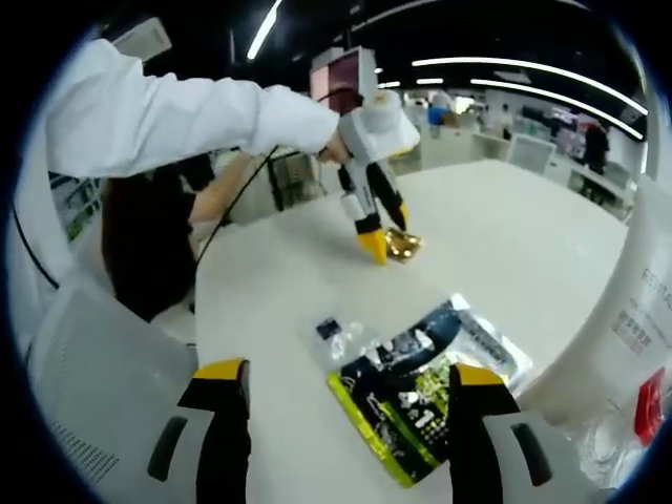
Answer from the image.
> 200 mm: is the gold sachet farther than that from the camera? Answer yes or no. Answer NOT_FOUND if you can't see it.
Yes.
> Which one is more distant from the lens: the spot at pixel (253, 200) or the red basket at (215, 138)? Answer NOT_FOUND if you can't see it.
NOT_FOUND
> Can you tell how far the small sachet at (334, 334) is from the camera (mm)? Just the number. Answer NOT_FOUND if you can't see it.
212
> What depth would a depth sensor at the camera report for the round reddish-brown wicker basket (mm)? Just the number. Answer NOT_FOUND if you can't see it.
NOT_FOUND
